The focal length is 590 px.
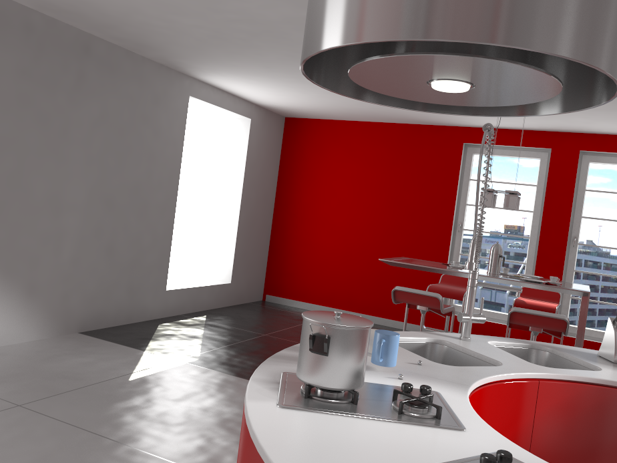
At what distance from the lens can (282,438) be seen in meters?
1.23

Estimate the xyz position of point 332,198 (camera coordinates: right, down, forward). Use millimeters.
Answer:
(318, -449, 7965)

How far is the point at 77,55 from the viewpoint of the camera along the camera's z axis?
4.89 m

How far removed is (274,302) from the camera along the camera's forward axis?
8278 millimetres

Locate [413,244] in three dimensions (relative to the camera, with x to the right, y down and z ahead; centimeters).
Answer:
(132, 16, 749)

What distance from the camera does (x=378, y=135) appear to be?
25.3ft

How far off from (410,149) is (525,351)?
5105 mm

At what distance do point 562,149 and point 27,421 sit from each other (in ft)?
19.7

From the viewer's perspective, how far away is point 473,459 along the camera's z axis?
123 cm

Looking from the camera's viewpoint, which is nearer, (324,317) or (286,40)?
(324,317)

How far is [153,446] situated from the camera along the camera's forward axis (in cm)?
316

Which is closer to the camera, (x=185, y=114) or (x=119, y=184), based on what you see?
(x=119, y=184)

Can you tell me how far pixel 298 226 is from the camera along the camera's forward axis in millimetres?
8170

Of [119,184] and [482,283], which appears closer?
[482,283]

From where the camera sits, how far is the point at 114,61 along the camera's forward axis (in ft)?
17.3

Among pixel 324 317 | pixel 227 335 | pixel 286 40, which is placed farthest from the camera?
pixel 227 335

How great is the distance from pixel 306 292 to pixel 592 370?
19.1ft

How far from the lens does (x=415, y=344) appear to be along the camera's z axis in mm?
2493

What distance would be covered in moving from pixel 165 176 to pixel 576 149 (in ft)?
15.0

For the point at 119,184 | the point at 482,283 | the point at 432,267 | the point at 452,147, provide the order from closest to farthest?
the point at 482,283 → the point at 432,267 → the point at 119,184 → the point at 452,147

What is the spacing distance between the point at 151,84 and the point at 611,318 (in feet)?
15.2

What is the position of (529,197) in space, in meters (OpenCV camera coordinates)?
(2.62, -0.40, 7.05)

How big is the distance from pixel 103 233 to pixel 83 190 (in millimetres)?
481
